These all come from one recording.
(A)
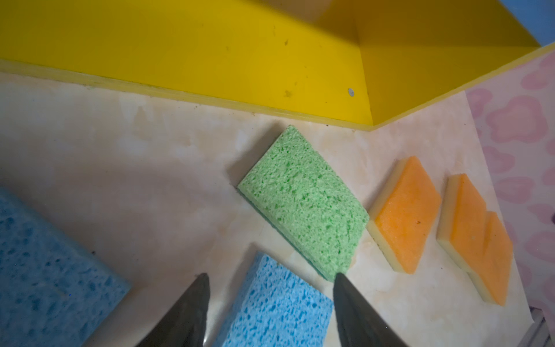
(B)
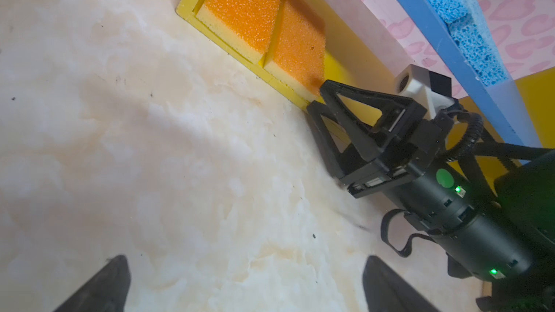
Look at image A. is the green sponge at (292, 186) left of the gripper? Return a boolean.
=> False
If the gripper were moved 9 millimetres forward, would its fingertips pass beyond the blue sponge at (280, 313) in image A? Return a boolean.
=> False
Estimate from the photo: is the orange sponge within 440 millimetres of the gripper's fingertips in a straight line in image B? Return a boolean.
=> True
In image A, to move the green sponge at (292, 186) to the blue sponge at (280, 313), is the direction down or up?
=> down
